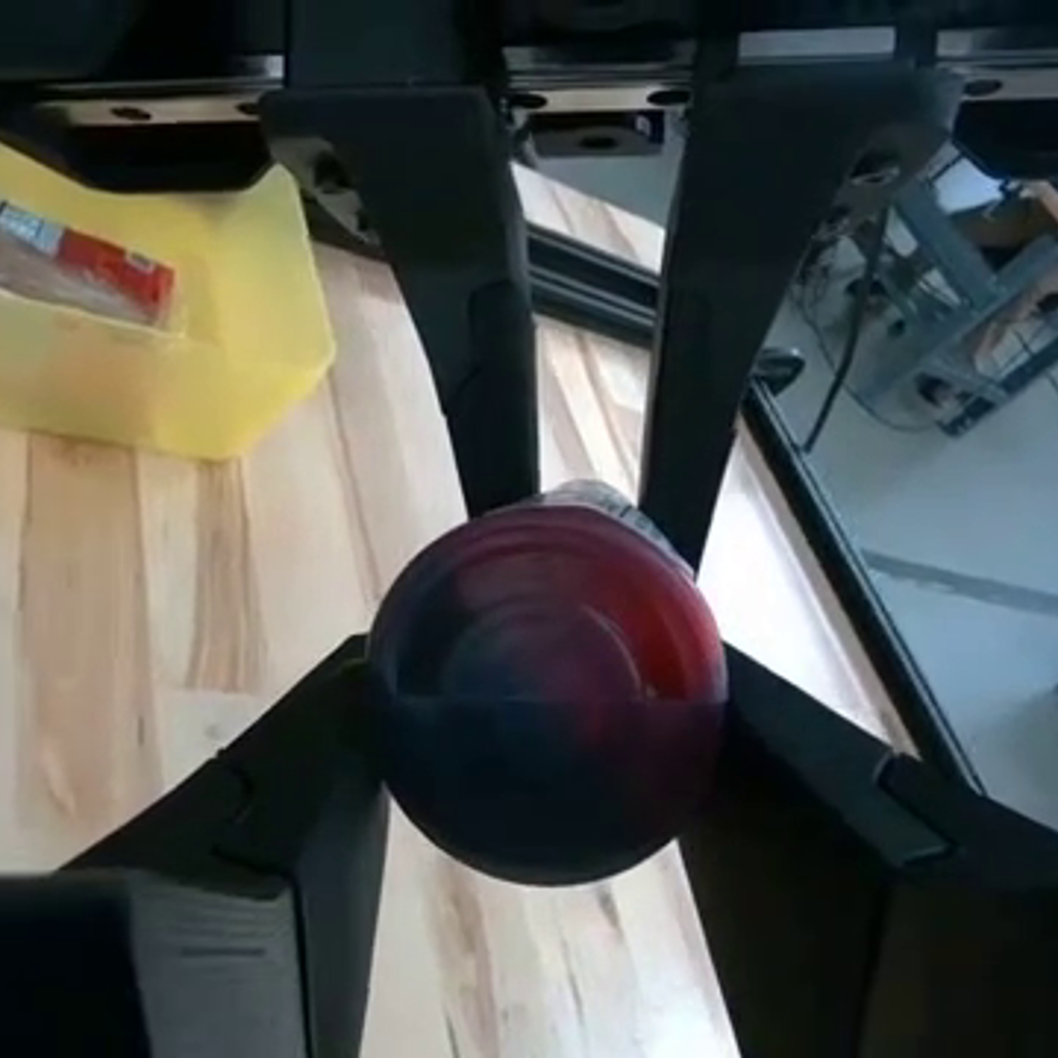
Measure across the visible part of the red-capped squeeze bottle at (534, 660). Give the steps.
Physical span ~ 3.3 cm
Opposite edges: (483, 519), (613, 872)
Span in the image = sqrt((613 - 483)**2 + (872 - 519)**2) = 376 px
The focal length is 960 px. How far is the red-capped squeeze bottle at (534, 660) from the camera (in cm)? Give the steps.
Distance = focal length * physical span / span in the image = 960 * 3.3 / 376 = 8.4 cm
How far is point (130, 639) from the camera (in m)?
0.33
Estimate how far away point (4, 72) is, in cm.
11.7
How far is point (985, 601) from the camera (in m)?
2.97
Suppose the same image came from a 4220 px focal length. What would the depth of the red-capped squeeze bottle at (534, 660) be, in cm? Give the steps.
Distance = focal length * physical span / span in the image = 4220 * 3.3 / 376 = 37.0 cm
